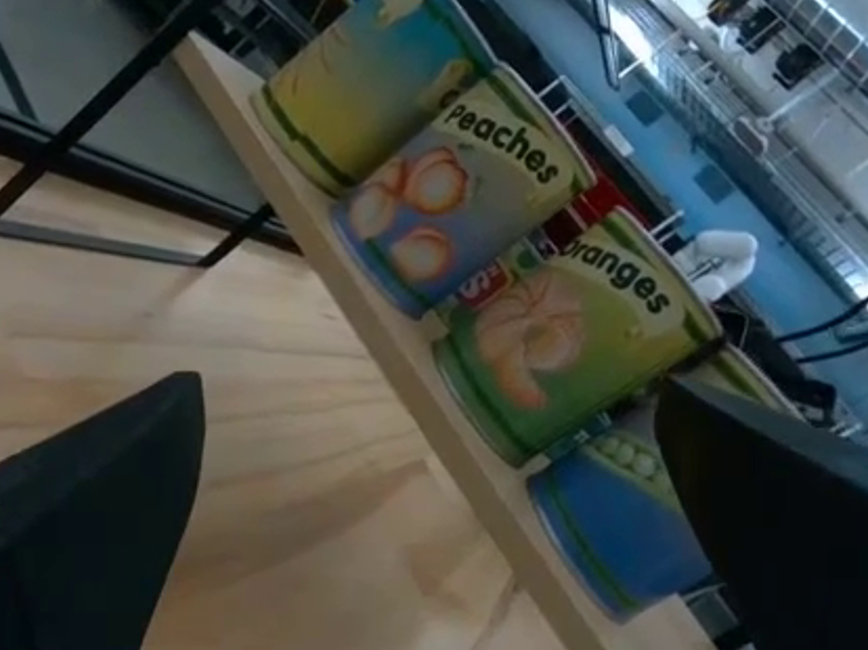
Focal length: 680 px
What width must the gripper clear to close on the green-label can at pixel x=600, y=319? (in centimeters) 6.0 cm
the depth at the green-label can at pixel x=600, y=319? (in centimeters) 25.8 cm
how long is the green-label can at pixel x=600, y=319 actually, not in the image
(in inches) 3.8 in
